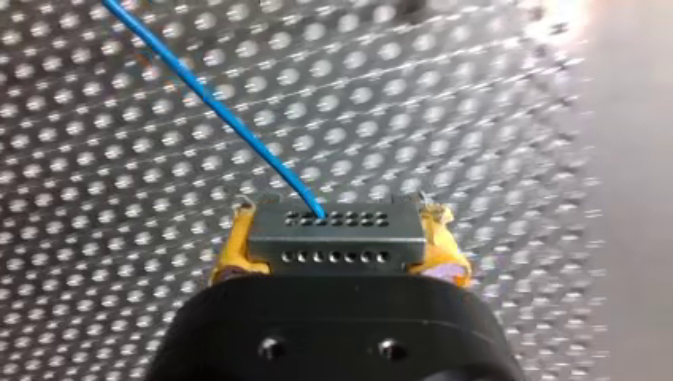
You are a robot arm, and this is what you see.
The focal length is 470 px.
Do you think the spot at (x=219, y=23) or the connector at (x=334, y=237) is closer to the camera?
Answer:
The connector at (x=334, y=237)
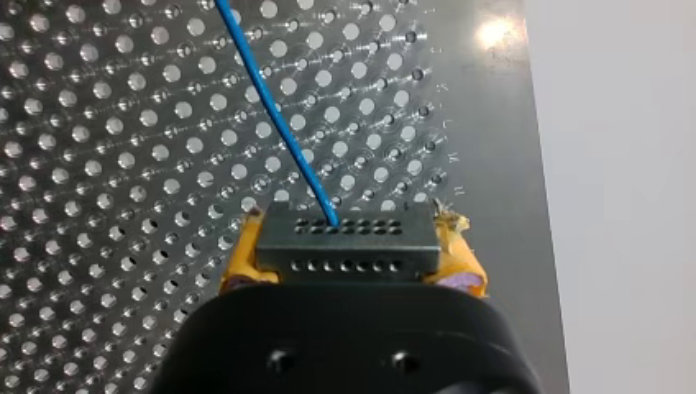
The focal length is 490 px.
Do you think the spot at (x=637, y=187) or the black connector at (x=342, y=227) is closer to the camera?
Answer:
The black connector at (x=342, y=227)
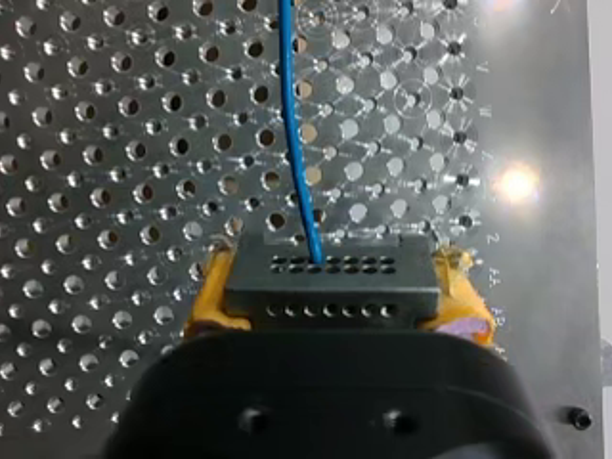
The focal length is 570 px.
Do you think the perforated table at (x=71, y=192) or the black connector at (x=329, y=278) is closer to the camera?
Answer:
The black connector
